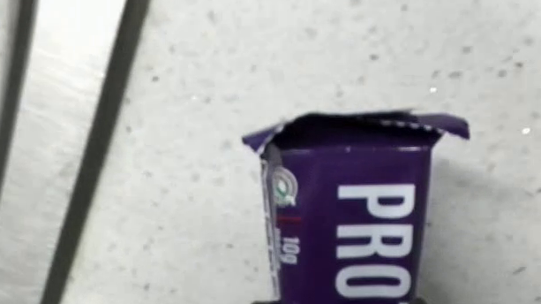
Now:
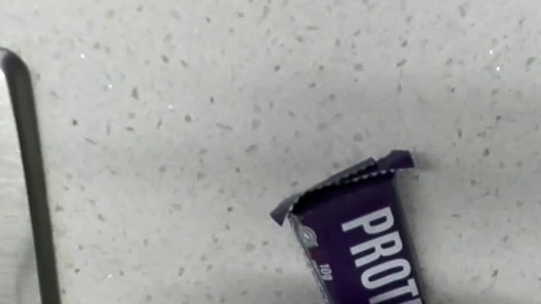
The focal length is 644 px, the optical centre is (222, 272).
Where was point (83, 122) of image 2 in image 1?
out of view
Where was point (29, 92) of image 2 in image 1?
out of view
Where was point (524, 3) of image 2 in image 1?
out of view
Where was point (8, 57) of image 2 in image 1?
out of view
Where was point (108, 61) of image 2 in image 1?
out of view
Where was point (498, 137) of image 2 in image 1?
out of view
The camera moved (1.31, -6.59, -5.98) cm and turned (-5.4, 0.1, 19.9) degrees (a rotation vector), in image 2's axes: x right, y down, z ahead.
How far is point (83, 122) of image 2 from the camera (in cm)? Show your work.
In image 1: out of view, so can't triangulate
Estimated depth ≈ 22.7 cm
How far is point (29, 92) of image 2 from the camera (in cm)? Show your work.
In image 1: out of view, so can't triangulate
Estimated depth ≈ 22.3 cm
